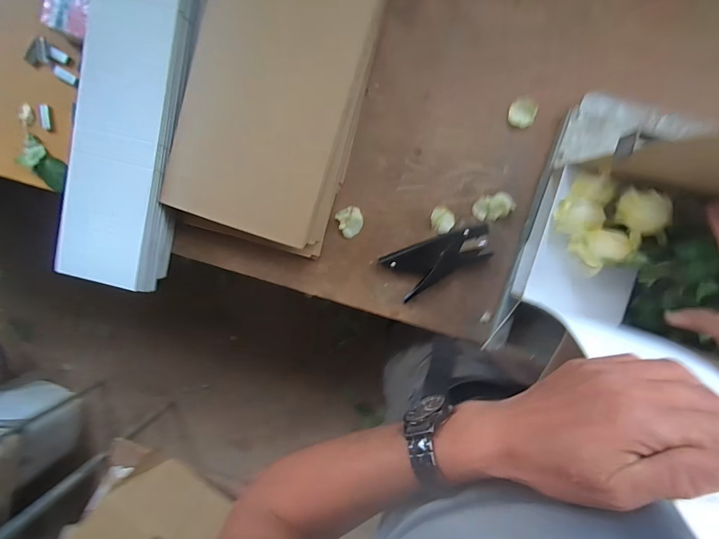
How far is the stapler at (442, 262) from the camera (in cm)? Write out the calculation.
Edges: (399, 272), (487, 223)
Actual size: about 14.5 cm
Apparent size = sqrt((487 - 399)^2 + (272 - 223)^2) = 101 px
Focal length: about 350 px
Distance = focal length * actual size / apparent size = 350 * 14.5 / 101 = 50.2 cm
